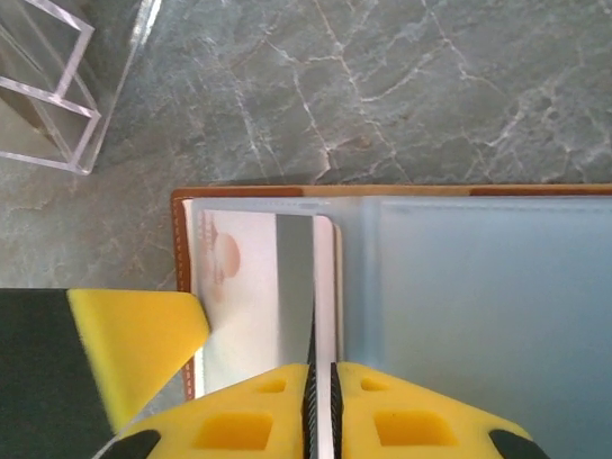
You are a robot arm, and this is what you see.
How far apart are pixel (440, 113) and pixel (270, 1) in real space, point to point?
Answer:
55mm.
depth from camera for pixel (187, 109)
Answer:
139mm.
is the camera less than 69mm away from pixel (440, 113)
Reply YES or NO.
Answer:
NO.
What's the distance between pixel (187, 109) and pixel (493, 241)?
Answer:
101mm.
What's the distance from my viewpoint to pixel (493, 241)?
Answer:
83mm.
